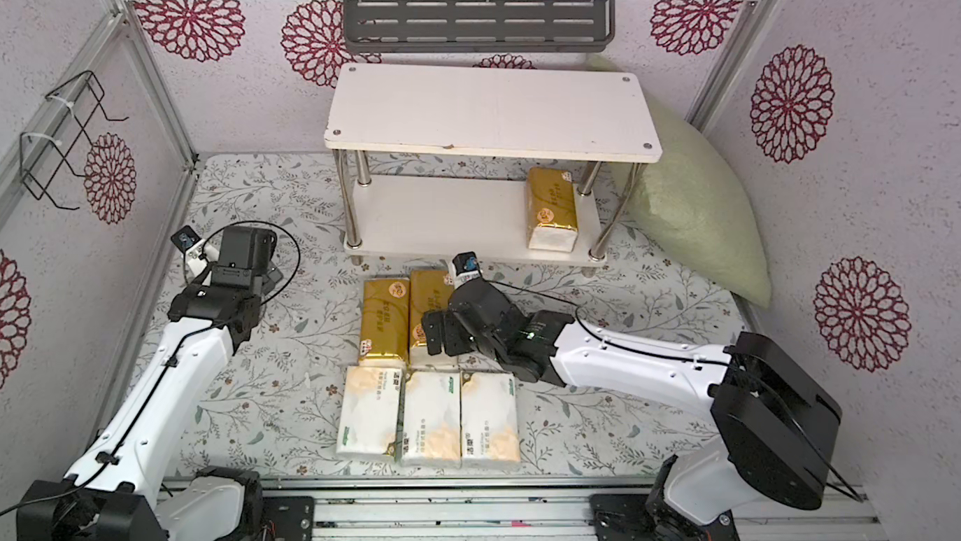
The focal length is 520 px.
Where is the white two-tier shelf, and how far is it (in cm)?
(603, 113), 81.3 cm
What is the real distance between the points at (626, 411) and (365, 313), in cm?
46.6
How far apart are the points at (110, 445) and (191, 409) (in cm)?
7.7
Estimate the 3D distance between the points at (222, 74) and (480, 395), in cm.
82.8
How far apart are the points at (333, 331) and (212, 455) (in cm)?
27.3
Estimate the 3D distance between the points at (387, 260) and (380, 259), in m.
0.016
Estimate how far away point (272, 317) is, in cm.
97.7
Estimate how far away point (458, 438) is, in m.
0.787
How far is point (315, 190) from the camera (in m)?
1.173
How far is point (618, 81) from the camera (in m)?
0.868
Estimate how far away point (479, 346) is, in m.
0.719
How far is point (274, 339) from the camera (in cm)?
94.9
